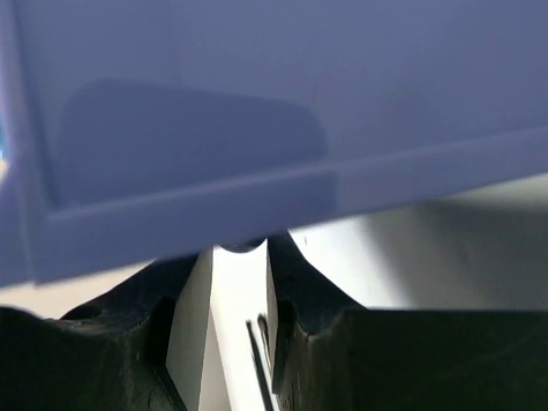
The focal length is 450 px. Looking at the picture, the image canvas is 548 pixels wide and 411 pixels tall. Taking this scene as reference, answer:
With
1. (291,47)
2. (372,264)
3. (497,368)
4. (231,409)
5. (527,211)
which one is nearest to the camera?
(497,368)

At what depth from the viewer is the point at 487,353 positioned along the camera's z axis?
0.033 m

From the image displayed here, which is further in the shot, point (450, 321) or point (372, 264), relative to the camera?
point (372, 264)

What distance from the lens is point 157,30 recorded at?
0.052 meters

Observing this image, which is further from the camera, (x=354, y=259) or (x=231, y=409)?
(x=231, y=409)

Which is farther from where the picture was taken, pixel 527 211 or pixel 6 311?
pixel 527 211

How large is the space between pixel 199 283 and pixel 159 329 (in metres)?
0.037

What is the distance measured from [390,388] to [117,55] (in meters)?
0.044

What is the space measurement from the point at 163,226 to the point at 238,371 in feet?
1.614

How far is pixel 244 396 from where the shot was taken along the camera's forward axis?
50.6 cm

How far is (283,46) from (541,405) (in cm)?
4.3

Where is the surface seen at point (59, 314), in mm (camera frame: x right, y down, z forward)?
(-323, 164, 679)

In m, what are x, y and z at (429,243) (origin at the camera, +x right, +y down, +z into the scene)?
(0.038, 0.009, 0.114)

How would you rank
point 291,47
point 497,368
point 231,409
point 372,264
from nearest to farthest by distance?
point 497,368, point 291,47, point 372,264, point 231,409

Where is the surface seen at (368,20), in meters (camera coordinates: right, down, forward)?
(0.012, -0.023, 0.055)

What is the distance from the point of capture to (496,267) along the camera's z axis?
93mm

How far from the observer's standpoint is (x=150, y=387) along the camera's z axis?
6.2cm

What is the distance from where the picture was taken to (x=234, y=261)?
409 millimetres

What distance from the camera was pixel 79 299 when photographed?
2.258ft

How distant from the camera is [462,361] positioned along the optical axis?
1.30 inches

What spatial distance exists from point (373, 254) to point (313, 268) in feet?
0.164

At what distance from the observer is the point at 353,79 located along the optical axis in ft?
0.180

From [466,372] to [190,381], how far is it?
0.249 ft
